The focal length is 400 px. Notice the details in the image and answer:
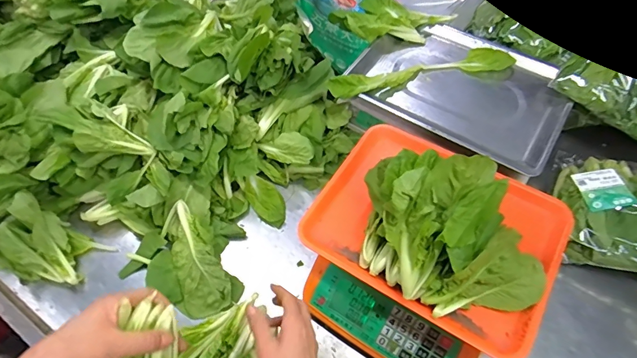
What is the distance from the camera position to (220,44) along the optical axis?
632 mm

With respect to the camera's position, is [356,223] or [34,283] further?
[34,283]

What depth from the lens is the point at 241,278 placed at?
59.8cm

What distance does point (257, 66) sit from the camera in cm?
63.1

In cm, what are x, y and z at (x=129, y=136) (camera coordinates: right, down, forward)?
(-28.4, -6.3, 60.7)

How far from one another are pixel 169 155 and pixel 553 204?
0.535m

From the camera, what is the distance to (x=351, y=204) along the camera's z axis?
0.537m

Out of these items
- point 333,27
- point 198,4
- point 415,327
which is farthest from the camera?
point 333,27

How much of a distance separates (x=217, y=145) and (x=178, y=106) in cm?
7.8

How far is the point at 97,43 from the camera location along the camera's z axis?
0.718m

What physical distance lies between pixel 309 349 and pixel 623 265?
17.13 inches

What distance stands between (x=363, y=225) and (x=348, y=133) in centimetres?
21.3

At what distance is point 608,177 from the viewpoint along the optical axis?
1.936 ft

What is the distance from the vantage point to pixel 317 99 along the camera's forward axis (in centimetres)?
67.4

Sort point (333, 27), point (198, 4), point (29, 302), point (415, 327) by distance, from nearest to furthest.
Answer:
point (415, 327) < point (29, 302) < point (198, 4) < point (333, 27)

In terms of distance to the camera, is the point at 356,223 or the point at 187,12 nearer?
the point at 356,223

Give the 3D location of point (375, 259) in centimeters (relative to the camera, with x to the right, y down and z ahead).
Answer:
(6.7, 9.5, 47.7)

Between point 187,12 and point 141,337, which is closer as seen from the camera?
point 141,337

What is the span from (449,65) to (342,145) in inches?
8.88

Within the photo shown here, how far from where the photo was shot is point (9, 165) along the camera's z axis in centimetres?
58.3

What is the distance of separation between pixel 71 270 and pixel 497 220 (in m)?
0.579

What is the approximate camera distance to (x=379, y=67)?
67.6 cm

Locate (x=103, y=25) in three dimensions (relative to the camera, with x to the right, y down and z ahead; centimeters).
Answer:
(-38.3, -27.3, 71.9)
